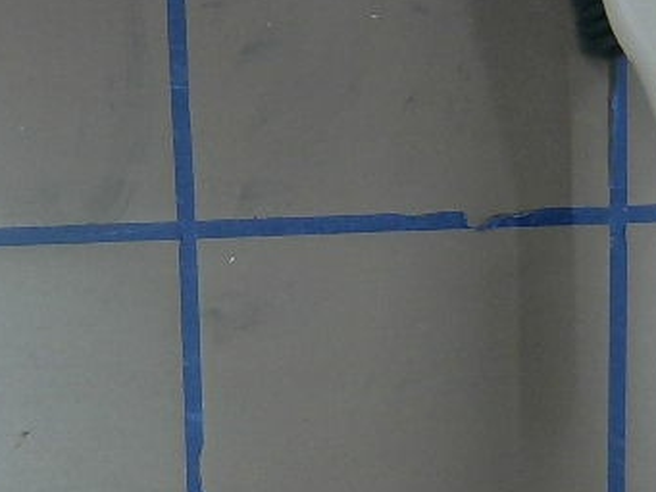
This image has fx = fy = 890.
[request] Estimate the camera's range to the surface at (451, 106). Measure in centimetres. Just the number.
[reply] 48.9
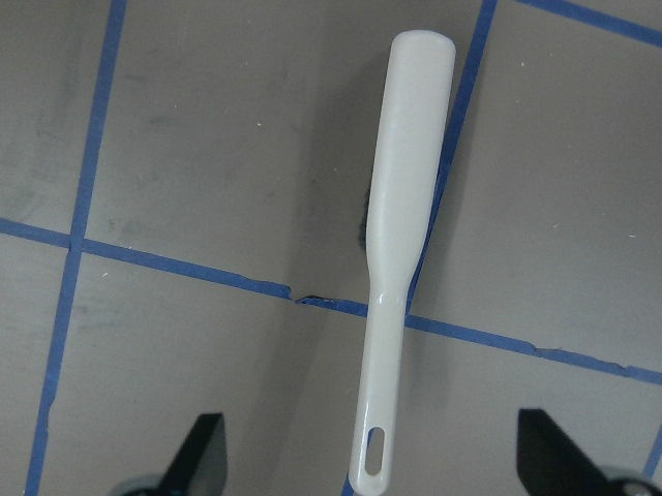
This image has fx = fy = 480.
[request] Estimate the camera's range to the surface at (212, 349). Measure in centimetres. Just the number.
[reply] 35.6
